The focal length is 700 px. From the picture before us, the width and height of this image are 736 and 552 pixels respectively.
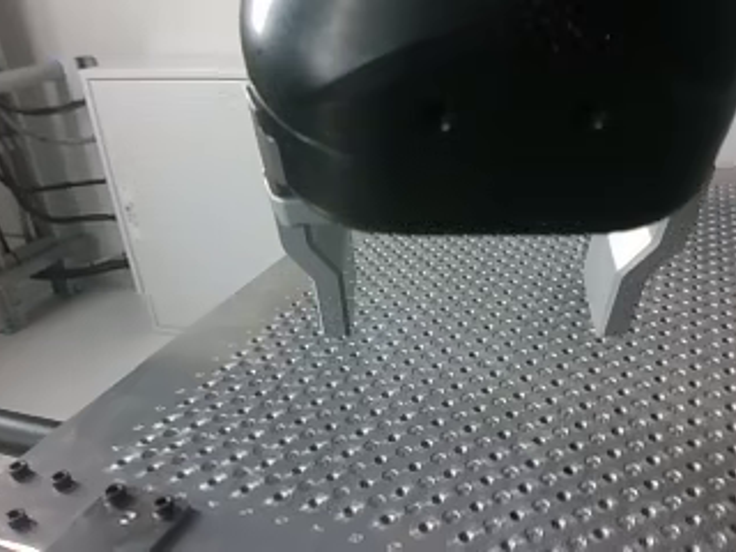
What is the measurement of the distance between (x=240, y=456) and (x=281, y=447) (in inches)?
0.92

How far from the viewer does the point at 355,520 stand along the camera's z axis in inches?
13.42

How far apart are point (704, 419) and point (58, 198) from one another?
216.9cm

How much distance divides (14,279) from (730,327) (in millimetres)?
2067

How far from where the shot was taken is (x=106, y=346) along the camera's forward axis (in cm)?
204.7

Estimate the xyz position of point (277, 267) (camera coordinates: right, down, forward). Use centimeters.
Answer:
(-8.1, -0.7, 63.4)

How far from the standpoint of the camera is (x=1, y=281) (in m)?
2.072

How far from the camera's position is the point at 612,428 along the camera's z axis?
1.263 feet

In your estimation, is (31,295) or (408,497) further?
(31,295)

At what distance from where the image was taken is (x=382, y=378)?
0.454 meters

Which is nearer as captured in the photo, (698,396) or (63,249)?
(698,396)

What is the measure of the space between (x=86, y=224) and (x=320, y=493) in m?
2.067

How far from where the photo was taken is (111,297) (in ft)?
7.652

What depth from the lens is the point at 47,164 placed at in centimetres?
217.1

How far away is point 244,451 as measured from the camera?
400 millimetres

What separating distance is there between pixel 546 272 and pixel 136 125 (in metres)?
1.402

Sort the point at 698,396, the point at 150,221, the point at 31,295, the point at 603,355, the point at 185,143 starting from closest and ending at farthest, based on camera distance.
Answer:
the point at 698,396
the point at 603,355
the point at 185,143
the point at 150,221
the point at 31,295

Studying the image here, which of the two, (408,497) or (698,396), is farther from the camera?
(698,396)

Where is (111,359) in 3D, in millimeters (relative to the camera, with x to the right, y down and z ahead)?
(-700, 231, 1972)

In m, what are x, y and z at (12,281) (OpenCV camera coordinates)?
(-1.018, 0.018, 2.102)

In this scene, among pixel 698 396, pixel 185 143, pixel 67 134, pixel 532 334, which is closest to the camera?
pixel 698 396

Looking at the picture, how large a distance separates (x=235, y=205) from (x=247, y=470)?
139.6 centimetres

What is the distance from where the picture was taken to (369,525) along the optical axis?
0.338 m
